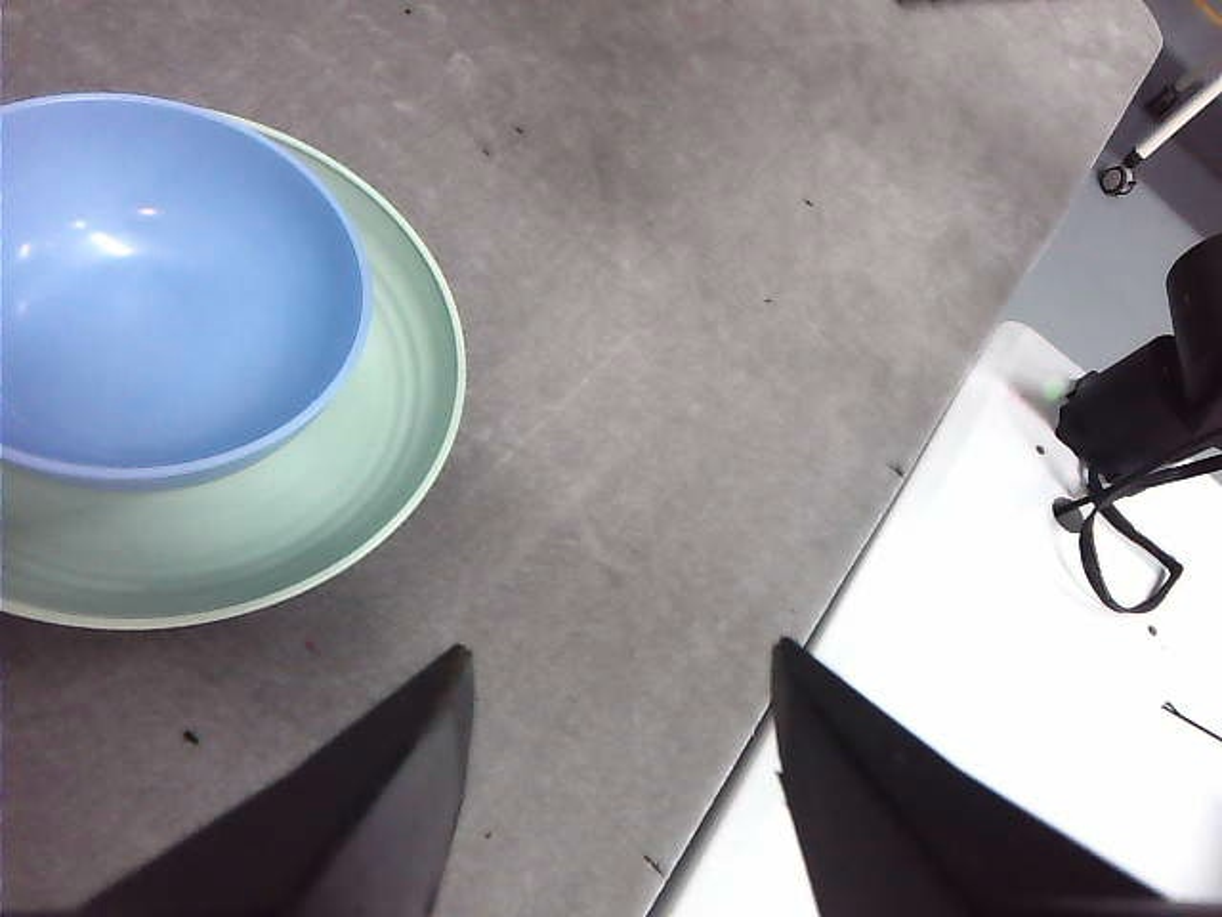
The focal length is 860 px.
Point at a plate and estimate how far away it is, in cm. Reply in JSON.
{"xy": [218, 549], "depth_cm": 26.4}
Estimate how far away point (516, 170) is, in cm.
41.1
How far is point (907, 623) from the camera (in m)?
0.393
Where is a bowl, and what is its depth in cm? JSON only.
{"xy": [188, 297], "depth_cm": 28.4}
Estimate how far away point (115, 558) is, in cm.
25.1
